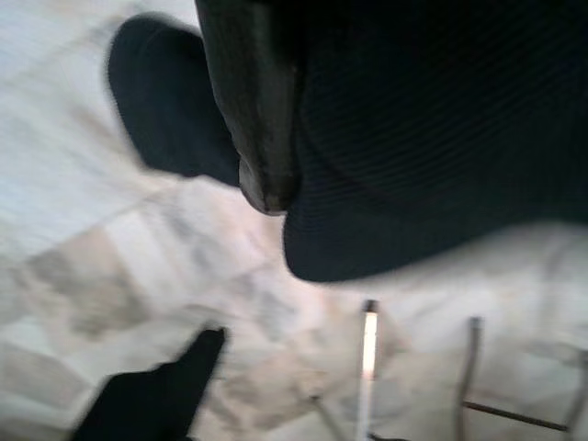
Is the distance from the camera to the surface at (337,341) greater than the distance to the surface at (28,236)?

Yes.

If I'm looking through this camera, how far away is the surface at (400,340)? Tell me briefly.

The distance from the camera to the surface at (400,340) is 1015 mm.

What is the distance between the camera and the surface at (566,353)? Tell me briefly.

The camera is separated from the surface at (566,353) by 1049 mm.

